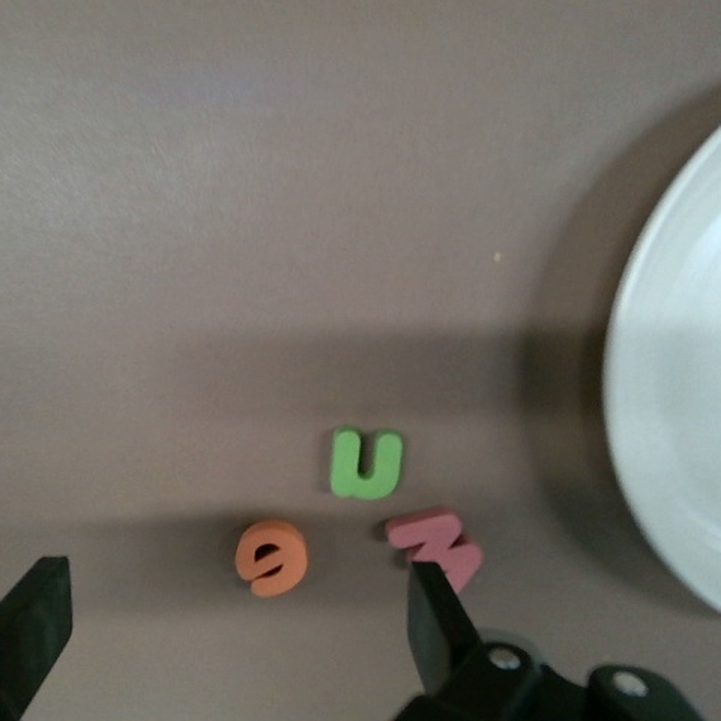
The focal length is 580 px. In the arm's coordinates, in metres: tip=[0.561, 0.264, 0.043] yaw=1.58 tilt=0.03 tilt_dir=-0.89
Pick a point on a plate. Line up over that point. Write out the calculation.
Plate: at (681, 364)
Spot straight below the gripper: (255, 509)
Offset right in the image ≈ 0.146 m
Offset up in the image ≈ 0.053 m
Image right, in the arm's axes = (cos(yaw), sin(yaw)) = (cos(1.58), sin(1.58)) = (-0.009, 1.000)
Image up, in the arm's axes = (-sin(yaw), cos(yaw)) = (-1.000, -0.009)
Move = offset right × image right + offset up × image up = 0.146 × (-0.009, 1.000) + 0.053 × (-1.000, -0.009) = (-0.054, 0.146) m
New position = tip + move = (0.561, 0.264) + (-0.054, 0.146) = (0.507, 0.410) m
Distance to move = √((-0.054)² + 0.146²) = 0.156 m
Lined up to begin with (within 0.02 m)? 0.156 ≥ 0.02, so no
